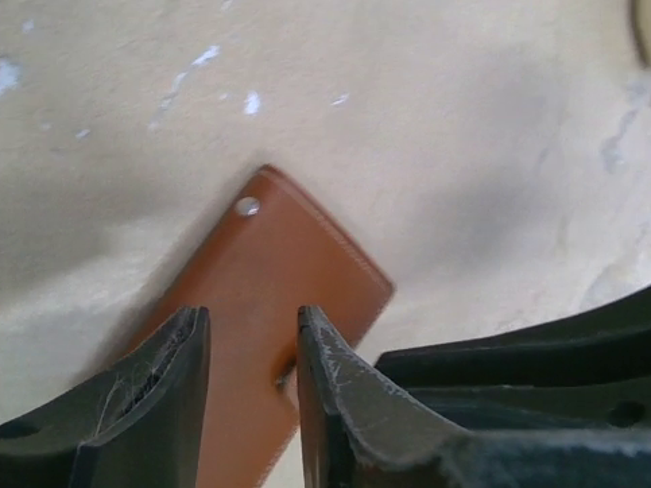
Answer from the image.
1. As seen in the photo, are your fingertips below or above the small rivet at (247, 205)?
The fingertips appear below the small rivet at (247, 205) in the photo.
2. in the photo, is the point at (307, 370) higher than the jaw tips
No.
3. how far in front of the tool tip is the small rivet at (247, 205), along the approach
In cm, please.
Measured along the approach axis, the fingertips are short of the small rivet at (247, 205) by 4.6 centimetres.
